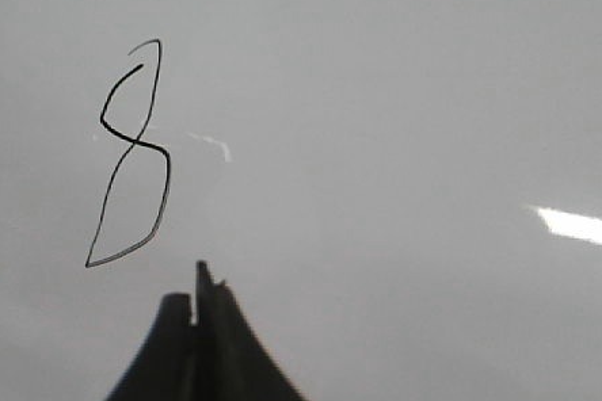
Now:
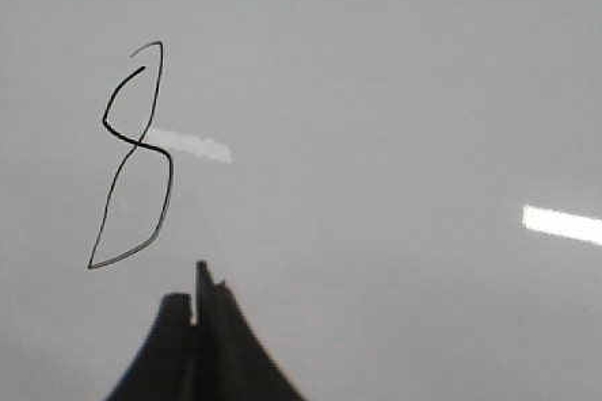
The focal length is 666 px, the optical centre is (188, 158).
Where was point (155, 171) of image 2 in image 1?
[153, 169]
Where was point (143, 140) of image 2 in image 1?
[140, 138]
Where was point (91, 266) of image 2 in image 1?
[88, 264]
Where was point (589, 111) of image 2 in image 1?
[589, 110]
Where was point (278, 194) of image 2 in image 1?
[276, 192]
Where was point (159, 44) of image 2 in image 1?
[157, 41]
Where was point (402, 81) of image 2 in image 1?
[401, 80]
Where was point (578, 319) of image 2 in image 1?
[577, 318]
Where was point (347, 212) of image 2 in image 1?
[346, 210]
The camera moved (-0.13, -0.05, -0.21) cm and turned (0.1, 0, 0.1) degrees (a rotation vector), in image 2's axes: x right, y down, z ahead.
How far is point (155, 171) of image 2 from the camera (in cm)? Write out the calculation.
In image 1: (153, 169)
Lens distortion: small
With the camera's turn undone = (153, 169) rotated by (-0.1, 0, -0.1) degrees = (153, 170)
Parallax in x = 153 - 155 = -2 px, too small to triangulate
Depth ~ 46.7 cm
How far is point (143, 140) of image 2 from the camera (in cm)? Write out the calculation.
In image 1: (140, 138)
Lens distortion: small
With the camera's turn undone = (140, 138) rotated by (-0.1, 0, -0.1) degrees = (140, 139)
Parallax in x = 140 - 143 = -3 px, too small to triangulate
Depth ~ 47.7 cm
